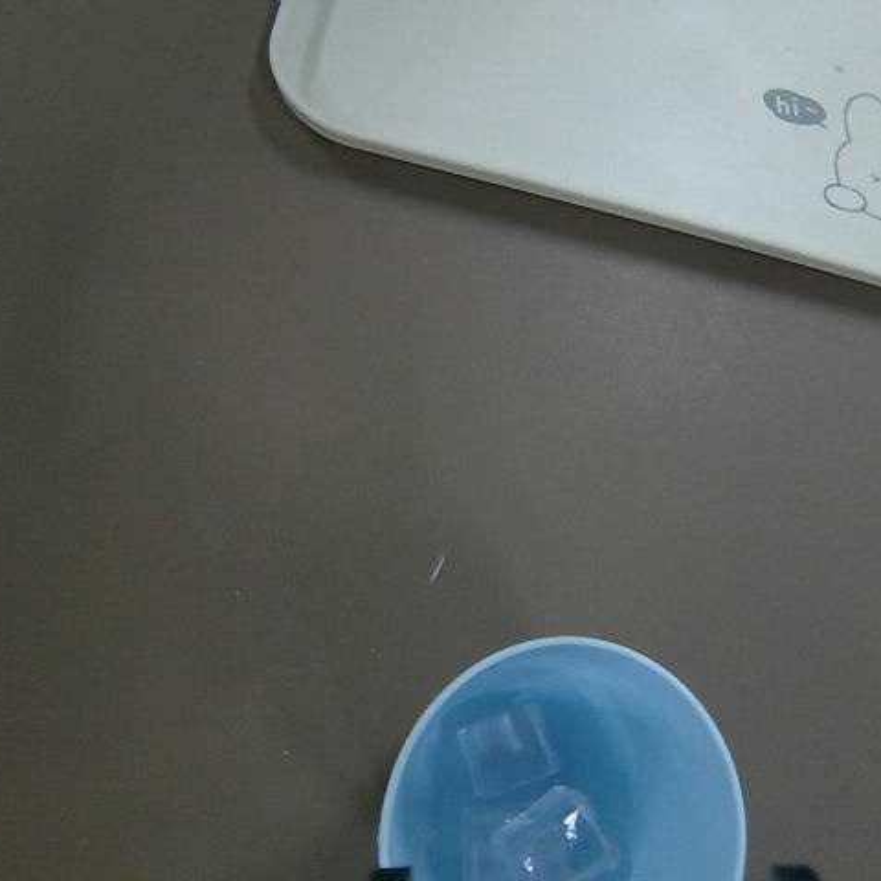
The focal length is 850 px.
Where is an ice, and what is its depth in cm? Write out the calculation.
Pixel: (507, 751)
Edges: (466, 765), (547, 737)
Span in the image = √((547 - 466)² + (765 - 737)²) = 86 px
Actual span ≈ 2.4 cm
Depth = focal length · actual span / span in the image = 850 · 2.4 / 86 = 23.7 cm
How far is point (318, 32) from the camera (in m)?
0.312
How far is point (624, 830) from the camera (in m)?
0.235
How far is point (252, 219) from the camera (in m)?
0.287
